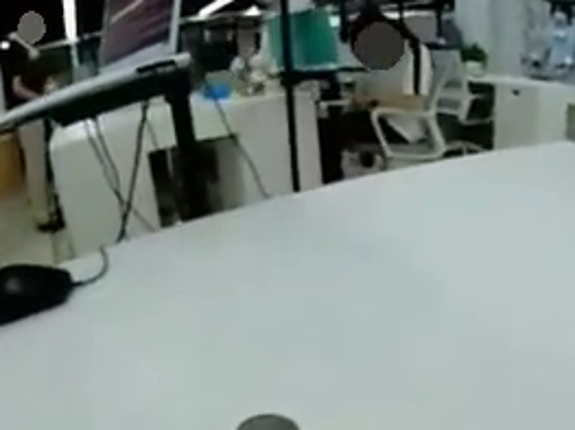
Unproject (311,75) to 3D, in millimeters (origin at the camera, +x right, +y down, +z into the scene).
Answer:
(84, -555, 1773)

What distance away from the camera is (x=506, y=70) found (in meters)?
4.934

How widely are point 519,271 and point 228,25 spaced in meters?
5.066

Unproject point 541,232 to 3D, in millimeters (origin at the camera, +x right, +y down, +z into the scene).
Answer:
(233, 9, 385)

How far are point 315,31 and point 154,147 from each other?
2.587 feet

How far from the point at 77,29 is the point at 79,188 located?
3902 millimetres

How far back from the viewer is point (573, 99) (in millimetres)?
2983

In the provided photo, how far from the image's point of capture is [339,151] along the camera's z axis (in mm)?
2256

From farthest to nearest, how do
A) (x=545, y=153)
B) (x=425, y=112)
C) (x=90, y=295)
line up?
(x=425, y=112) → (x=545, y=153) → (x=90, y=295)

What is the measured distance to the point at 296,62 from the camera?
1.768 metres

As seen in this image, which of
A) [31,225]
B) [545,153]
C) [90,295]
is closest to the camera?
[90,295]

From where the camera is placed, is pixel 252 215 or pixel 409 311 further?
pixel 252 215

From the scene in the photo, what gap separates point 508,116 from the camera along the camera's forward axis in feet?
9.964

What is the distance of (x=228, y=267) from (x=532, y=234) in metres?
0.270

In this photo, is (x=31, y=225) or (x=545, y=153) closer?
(x=545, y=153)

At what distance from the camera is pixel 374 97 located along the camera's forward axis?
2134 mm

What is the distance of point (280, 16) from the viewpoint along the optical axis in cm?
171.3

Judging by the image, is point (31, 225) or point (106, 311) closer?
point (106, 311)

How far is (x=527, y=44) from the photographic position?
473.5 centimetres

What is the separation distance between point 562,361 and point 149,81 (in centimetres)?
49.5

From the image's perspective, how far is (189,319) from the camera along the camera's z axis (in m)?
0.300

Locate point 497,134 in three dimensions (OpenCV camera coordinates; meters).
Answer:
(1.522, -0.652, 3.168)

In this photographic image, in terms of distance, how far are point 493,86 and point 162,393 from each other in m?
3.535
